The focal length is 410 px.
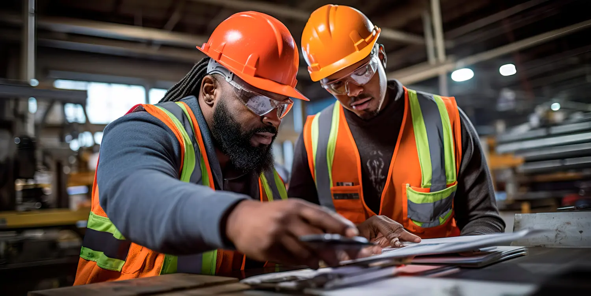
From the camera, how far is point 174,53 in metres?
7.45

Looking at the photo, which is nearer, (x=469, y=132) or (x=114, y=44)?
(x=469, y=132)

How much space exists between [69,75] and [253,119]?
296 inches

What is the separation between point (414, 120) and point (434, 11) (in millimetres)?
4343

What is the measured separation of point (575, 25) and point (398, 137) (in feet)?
8.49

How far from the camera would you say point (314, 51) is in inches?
79.5

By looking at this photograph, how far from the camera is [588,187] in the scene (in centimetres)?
572

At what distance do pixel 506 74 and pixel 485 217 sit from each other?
310cm

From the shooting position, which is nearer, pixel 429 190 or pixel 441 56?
pixel 429 190

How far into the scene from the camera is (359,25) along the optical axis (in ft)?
6.62

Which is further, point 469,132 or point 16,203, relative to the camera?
point 16,203

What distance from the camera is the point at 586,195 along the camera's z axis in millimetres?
5574

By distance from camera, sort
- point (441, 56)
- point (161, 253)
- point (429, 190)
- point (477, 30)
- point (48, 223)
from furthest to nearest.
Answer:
1. point (477, 30)
2. point (441, 56)
3. point (48, 223)
4. point (429, 190)
5. point (161, 253)

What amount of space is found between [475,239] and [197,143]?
876 millimetres

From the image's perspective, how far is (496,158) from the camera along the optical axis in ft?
22.4

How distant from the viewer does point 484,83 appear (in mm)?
9062

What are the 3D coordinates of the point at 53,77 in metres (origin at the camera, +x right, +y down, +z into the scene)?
(-4.47, -1.30, 7.60)

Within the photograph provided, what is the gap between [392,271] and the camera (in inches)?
36.5

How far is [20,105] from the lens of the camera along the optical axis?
5551mm

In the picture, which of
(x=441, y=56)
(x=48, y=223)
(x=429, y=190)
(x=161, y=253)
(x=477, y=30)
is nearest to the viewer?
(x=161, y=253)

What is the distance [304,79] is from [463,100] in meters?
3.95

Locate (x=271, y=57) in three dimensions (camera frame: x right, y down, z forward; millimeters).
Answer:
(-88, -335, 1526)

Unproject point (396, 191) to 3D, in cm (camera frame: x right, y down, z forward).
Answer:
(48, 20, 195)
